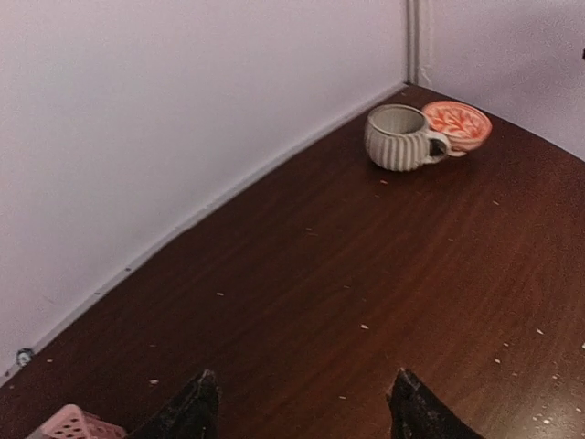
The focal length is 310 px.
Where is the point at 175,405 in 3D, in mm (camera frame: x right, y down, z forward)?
(-33, 47, 68)

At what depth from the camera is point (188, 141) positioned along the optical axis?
0.417 m

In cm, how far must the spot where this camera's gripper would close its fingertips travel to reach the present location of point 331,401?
21.2

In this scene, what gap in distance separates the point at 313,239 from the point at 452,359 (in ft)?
0.744

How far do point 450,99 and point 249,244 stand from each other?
536 mm

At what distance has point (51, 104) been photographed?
0.259m

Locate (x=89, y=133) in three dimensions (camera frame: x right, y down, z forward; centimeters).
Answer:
(-26.5, -12.0, 31.1)

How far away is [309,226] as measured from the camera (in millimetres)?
415

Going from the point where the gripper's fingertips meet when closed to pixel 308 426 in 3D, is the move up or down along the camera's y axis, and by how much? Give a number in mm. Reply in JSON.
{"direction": "down", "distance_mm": 138}

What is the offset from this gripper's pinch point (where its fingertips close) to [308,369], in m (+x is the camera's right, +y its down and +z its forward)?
(0.007, 0.091, 0.200)

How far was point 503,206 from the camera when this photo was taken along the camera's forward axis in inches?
14.88

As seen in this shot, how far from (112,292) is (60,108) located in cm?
27.1

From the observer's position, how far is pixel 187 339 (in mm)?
336

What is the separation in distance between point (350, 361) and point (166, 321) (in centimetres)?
23.1

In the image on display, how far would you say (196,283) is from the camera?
1.269 feet

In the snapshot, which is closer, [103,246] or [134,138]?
[134,138]

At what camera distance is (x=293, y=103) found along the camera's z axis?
507 mm

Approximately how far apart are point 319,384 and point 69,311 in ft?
1.366

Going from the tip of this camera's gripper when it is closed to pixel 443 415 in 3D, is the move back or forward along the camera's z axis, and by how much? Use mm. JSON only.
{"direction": "back", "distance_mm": 31}

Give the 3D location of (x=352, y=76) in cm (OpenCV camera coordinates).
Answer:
(10.5, -30.6, 56.1)

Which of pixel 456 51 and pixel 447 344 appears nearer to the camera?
pixel 447 344

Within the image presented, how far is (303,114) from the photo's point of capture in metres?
0.534

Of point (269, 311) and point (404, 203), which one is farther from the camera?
point (404, 203)

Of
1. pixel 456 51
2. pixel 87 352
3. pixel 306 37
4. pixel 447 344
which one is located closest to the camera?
pixel 447 344

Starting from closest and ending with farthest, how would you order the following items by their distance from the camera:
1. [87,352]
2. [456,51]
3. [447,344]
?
[447,344], [87,352], [456,51]

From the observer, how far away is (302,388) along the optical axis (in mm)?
282

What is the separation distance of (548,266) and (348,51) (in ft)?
1.637
